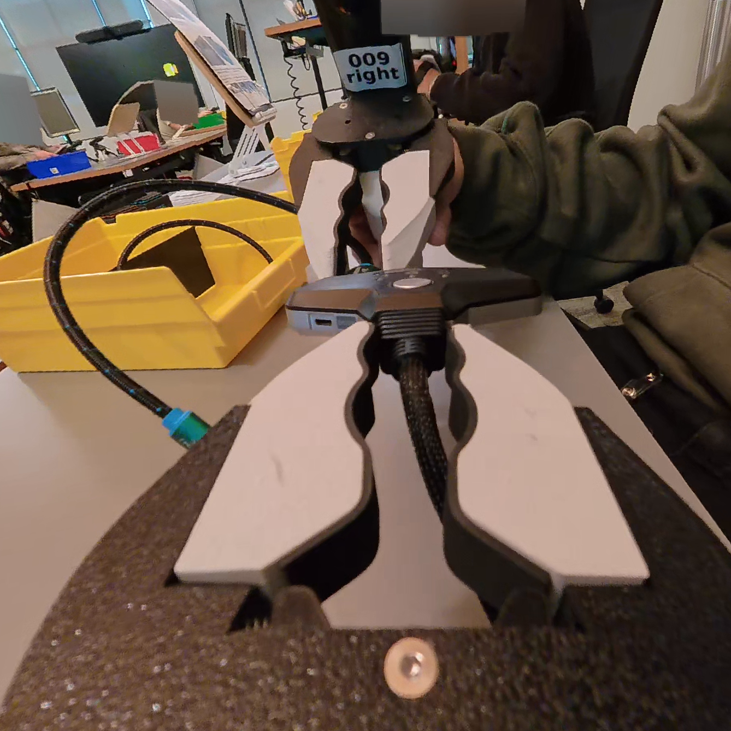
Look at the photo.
Operator: the depth at the surface at (499, 510)? (Unit: inches) A rough figure will do. Leave out the unit.
Robot: 3
Operator: Verify: the grey table at (32, 466) has smaller depth from the camera than the surface at (77, 561).
Robot: No.
Operator: For the surface at (159, 394) and the surface at (644, 550), which is farther from the camera?
Robot: surface at (159, 394)
